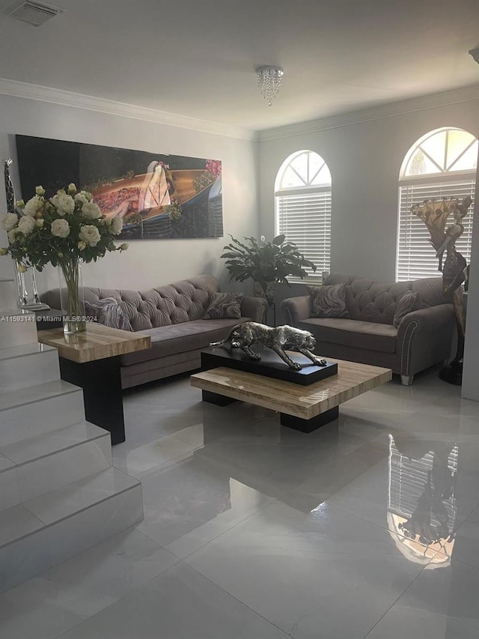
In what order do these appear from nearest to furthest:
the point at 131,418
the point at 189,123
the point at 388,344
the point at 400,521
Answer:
the point at 400,521 → the point at 131,418 → the point at 388,344 → the point at 189,123

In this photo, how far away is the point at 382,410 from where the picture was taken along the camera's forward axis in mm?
3676

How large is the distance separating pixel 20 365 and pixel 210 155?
3.94 m

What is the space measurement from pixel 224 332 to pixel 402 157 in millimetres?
2579

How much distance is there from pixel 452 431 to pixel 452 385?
3.49 ft

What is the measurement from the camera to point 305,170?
235 inches

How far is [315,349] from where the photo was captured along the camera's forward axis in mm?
4906

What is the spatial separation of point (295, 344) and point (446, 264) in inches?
67.5

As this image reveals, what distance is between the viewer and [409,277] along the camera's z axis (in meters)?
5.15

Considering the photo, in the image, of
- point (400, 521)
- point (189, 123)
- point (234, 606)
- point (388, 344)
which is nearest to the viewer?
point (234, 606)

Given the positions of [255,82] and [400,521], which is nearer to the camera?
[400,521]

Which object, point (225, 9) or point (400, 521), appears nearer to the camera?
point (400, 521)

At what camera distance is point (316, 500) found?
2.46m

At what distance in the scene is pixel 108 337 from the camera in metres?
2.89

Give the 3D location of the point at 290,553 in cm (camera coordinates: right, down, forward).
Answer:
(22, 100, 205)

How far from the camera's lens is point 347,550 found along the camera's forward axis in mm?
2070

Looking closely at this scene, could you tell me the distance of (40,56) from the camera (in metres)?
3.43

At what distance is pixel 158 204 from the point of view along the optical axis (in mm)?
5238

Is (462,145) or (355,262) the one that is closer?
(462,145)

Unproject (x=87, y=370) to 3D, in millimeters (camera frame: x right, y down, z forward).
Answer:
(-933, 312, 2947)

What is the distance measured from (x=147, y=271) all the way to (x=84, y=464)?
3125mm

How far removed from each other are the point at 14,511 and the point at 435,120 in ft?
15.7

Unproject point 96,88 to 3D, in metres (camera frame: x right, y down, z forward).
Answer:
(-1.26, -2.03, 4.23)
